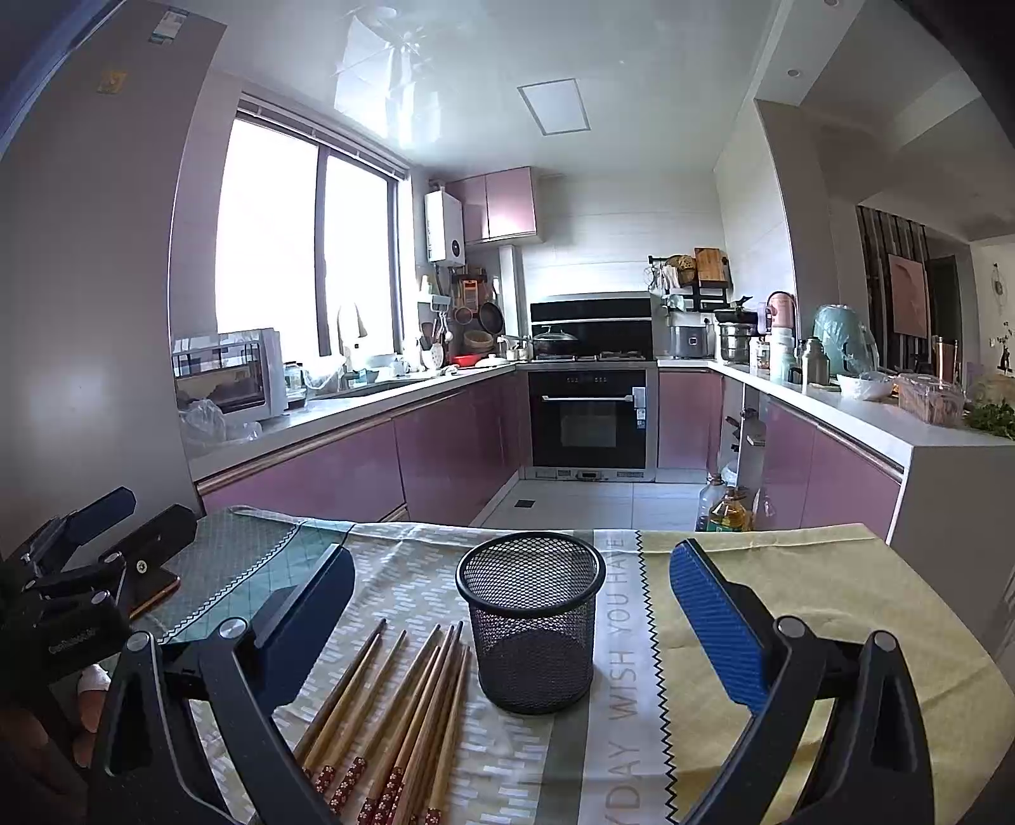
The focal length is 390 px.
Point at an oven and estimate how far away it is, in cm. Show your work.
Location: (594, 414)
Edge pixels: (531, 419), (656, 422)
Span in pixels = √((656 - 531)² + (422 - 419)²) = 125 px
Actual span ≈ 80.0 cm
Depth = focal length · actual span / span in pixels = 390 · 80.0 / 125 = 249.6 cm
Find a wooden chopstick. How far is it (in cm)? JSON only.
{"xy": [424, 657], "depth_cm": 26.3}
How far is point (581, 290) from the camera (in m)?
2.720
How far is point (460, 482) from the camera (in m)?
1.747
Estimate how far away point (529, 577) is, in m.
0.245
